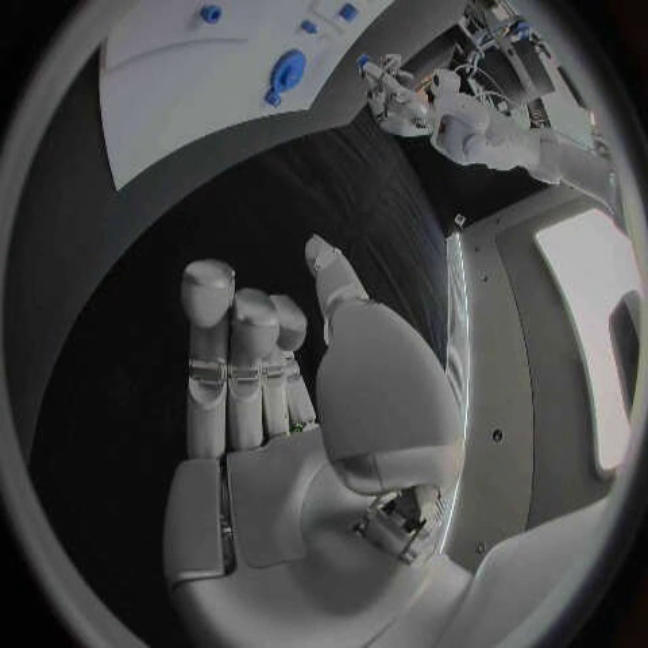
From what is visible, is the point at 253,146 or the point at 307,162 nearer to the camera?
the point at 253,146

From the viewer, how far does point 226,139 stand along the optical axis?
0.20 metres

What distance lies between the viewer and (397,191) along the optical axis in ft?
4.85

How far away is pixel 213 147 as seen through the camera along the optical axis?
0.20 meters

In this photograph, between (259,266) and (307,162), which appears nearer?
(259,266)

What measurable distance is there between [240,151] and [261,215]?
1.264ft

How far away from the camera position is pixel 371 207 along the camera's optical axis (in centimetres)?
112.7

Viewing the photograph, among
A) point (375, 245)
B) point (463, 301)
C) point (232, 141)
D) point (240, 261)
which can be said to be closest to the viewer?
point (232, 141)

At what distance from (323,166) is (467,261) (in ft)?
7.18

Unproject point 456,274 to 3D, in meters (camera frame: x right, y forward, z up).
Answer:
(1.788, 1.921, 0.512)

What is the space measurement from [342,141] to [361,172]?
0.24m

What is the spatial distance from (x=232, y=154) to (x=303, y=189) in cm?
60.8

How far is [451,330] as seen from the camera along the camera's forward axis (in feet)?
5.23

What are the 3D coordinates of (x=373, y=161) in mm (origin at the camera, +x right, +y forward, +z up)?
(478, 1306, 1138)

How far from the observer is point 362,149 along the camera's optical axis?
1.25 m

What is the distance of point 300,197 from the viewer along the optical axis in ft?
2.52

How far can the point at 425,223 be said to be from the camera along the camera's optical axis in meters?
1.81

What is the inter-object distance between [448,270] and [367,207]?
5.613ft

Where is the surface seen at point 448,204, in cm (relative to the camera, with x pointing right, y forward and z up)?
(200.4, 214.7, 147.4)

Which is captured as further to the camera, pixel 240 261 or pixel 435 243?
pixel 435 243

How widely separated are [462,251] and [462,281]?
20.62 inches

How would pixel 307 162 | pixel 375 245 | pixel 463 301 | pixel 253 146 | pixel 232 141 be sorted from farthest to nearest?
pixel 463 301 → pixel 375 245 → pixel 307 162 → pixel 253 146 → pixel 232 141

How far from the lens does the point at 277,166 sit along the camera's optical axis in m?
0.71
